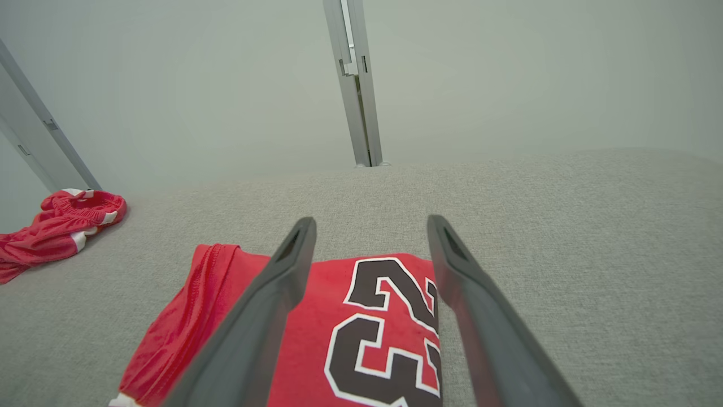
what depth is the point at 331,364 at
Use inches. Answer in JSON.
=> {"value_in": 6.0}
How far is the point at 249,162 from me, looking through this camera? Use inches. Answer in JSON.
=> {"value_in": 32.2}
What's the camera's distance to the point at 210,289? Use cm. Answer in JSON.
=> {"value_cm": 20.6}
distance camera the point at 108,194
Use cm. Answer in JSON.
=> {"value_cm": 49.5}
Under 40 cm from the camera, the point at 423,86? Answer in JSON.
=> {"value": false}
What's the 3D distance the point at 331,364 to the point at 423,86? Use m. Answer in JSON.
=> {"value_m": 0.620}
